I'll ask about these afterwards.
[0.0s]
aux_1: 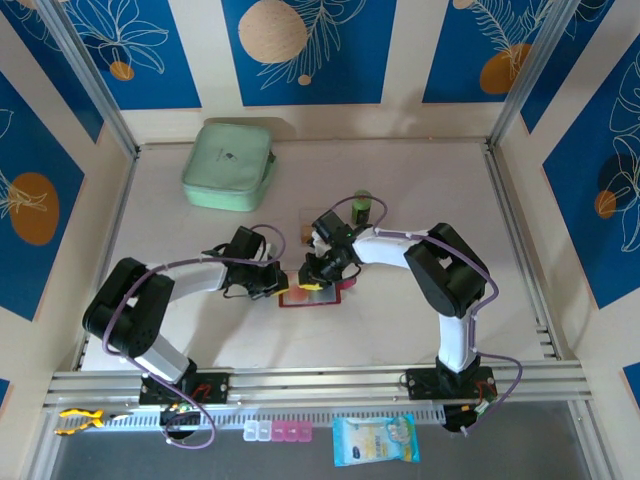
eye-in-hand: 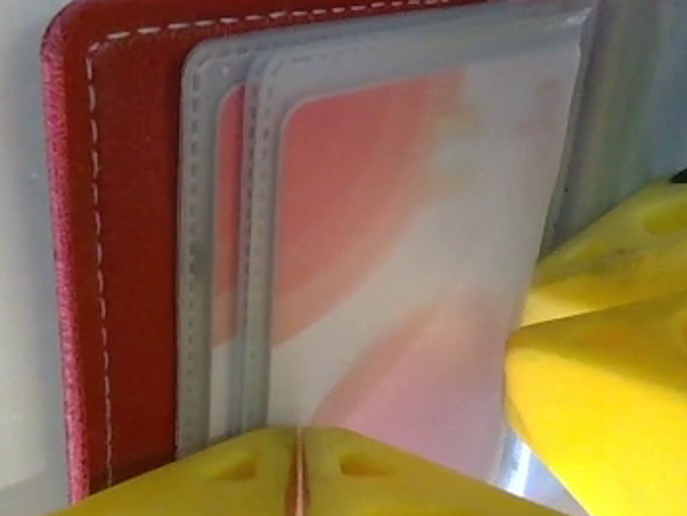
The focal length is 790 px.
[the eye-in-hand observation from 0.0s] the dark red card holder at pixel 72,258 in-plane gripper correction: left by 2.1 centimeters, up by 3.4 centimeters
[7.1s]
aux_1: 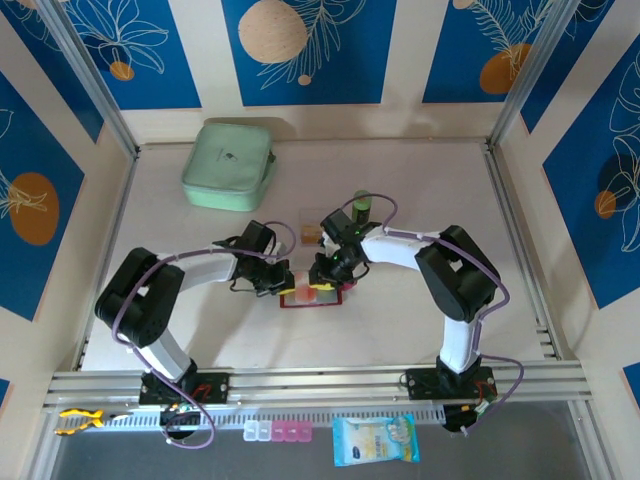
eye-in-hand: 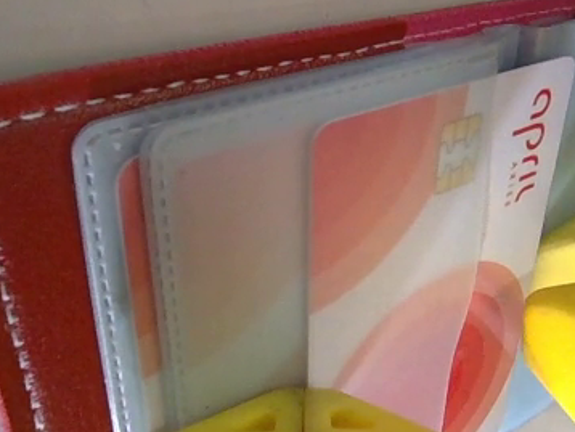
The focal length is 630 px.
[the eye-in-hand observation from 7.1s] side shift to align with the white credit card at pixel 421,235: right by 1.8 centimeters
